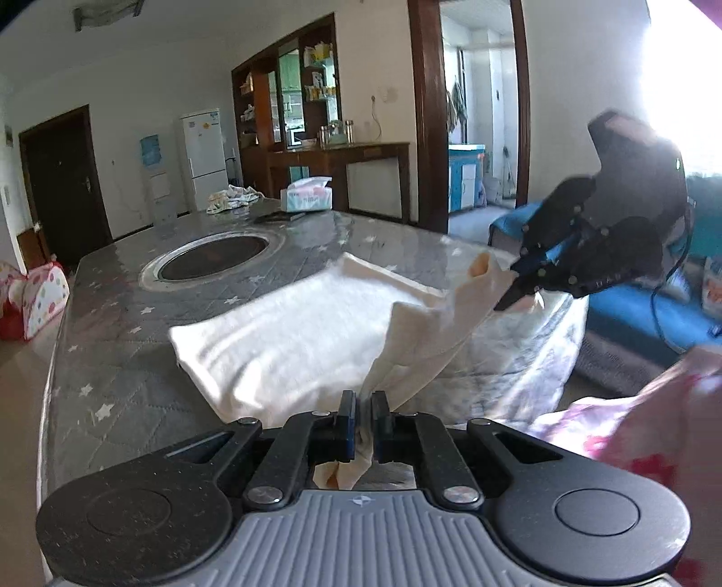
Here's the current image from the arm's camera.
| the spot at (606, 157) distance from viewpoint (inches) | 7.8 |
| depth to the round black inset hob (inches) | 24.2 |
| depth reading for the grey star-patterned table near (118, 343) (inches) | 14.1 |
